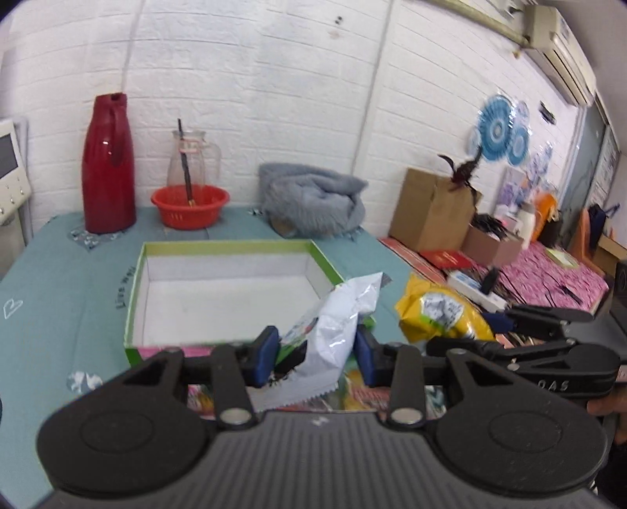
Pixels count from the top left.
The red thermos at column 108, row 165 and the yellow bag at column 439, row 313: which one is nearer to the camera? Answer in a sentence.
In the comparison between the red thermos at column 108, row 165 and the yellow bag at column 439, row 313, the closer to the camera is the yellow bag.
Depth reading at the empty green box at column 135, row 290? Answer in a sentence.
The distance between the camera and the empty green box at column 135, row 290 comes out to 295 mm.
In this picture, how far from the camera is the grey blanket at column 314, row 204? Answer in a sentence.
Looking through the camera, the grey blanket at column 314, row 204 is about 631 mm away.
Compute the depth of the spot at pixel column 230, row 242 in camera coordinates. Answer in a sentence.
The photo places the spot at pixel column 230, row 242 at a depth of 430 mm.
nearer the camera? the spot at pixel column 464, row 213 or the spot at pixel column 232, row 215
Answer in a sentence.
In the depth comparison of the spot at pixel column 464, row 213 and the spot at pixel column 232, row 215, the closer one is the spot at pixel column 232, row 215.
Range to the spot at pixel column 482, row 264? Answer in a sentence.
The spot at pixel column 482, row 264 lies at roughly 970 mm from the camera.
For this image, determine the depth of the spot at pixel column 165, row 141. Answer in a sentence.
In camera coordinates, the spot at pixel column 165, row 141 has a depth of 591 mm.
